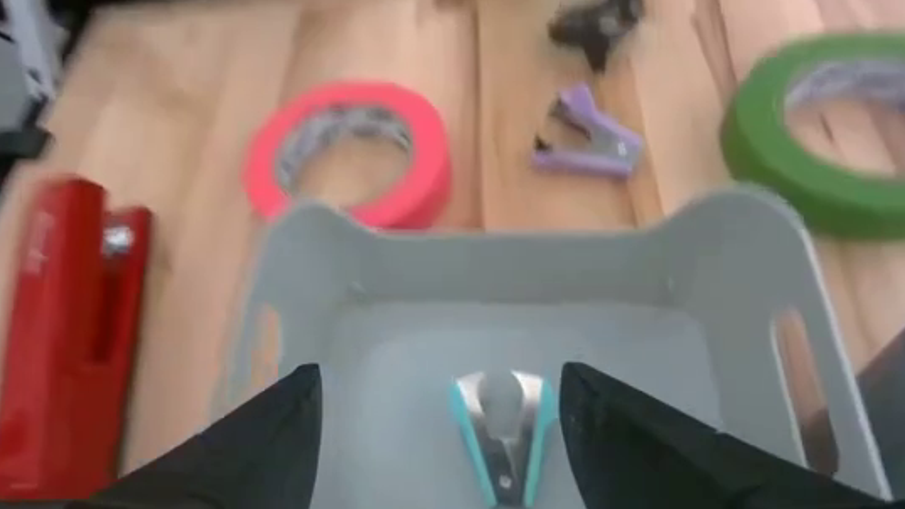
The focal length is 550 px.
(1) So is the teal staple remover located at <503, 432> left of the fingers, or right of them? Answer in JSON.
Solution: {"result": "right"}
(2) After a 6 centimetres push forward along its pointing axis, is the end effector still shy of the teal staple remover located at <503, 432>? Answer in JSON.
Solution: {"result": true}
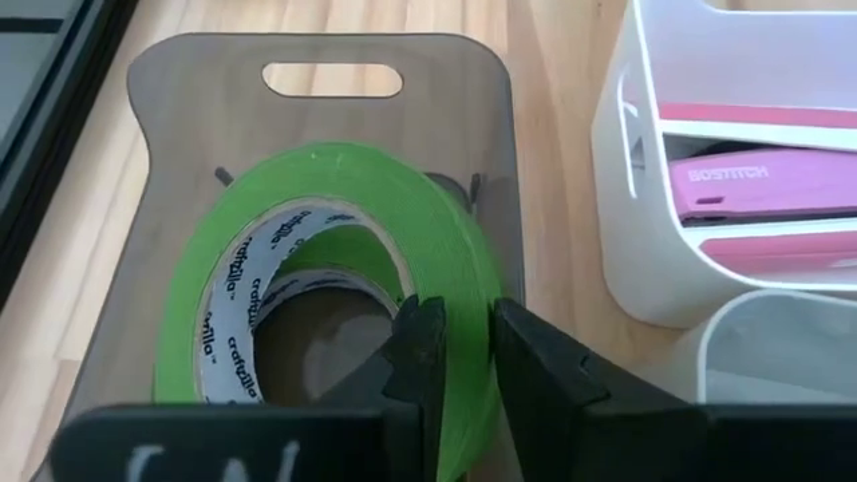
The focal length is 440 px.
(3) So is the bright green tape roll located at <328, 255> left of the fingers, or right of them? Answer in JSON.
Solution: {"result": "left"}
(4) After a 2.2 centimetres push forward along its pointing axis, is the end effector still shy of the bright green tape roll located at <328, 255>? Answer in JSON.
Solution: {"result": true}
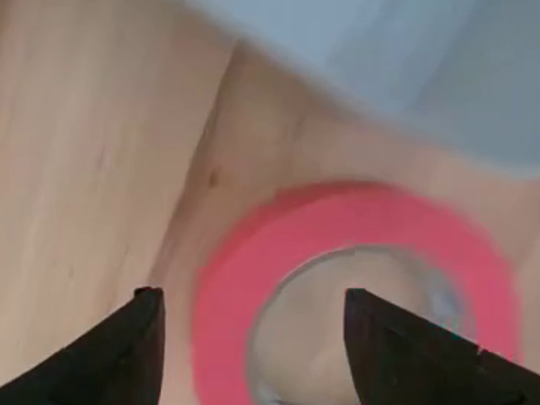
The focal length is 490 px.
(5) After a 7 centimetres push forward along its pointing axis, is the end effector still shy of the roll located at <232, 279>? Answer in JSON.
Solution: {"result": false}
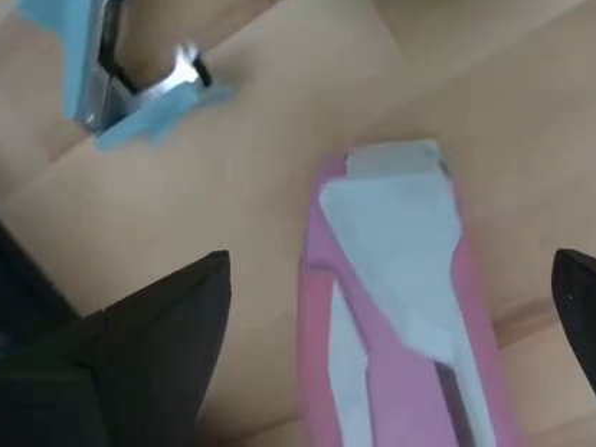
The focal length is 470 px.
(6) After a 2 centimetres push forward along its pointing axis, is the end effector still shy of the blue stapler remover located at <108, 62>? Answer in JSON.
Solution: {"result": true}
